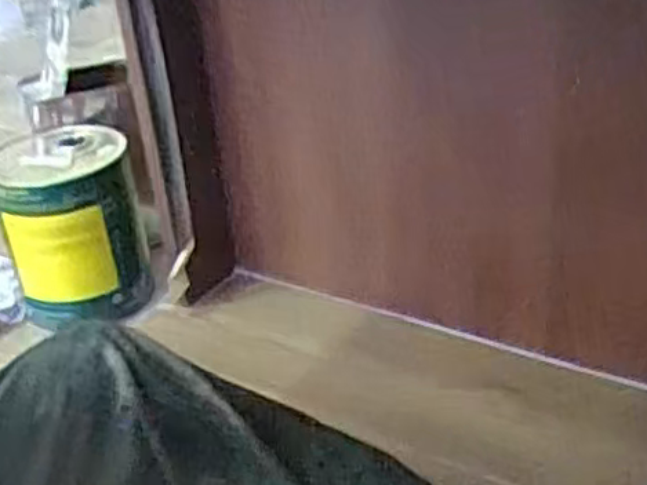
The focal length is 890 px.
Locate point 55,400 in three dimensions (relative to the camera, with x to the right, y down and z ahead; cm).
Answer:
(-16.5, 9.7, 55.5)

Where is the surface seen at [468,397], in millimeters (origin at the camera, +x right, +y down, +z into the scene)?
(148, 158, 907)

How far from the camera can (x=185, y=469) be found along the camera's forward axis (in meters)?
0.557

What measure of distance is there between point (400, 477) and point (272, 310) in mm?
451

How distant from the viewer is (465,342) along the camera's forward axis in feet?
3.083

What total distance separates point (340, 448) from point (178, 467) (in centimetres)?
11.0

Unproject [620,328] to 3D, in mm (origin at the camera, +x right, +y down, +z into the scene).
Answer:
(370, 108, 1107)

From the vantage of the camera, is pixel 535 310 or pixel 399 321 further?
pixel 535 310

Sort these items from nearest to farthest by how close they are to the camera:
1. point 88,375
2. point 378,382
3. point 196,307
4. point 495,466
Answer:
point 88,375
point 495,466
point 378,382
point 196,307

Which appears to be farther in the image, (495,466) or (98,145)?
(98,145)

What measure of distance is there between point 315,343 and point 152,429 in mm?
453

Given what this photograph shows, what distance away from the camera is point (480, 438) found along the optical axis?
862 millimetres

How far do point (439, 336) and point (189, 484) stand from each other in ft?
1.489

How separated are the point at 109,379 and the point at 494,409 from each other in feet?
1.524

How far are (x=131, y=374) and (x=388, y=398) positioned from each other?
1.380ft

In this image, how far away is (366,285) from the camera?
3.822 ft

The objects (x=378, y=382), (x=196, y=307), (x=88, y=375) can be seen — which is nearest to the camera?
(x=88, y=375)

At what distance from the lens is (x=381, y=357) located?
3.166 feet

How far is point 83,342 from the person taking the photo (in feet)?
1.851

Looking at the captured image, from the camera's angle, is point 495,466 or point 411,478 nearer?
point 411,478

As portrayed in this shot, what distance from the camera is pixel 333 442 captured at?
60.1 centimetres

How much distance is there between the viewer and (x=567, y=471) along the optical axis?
31.65 inches

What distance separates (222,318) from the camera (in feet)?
3.403
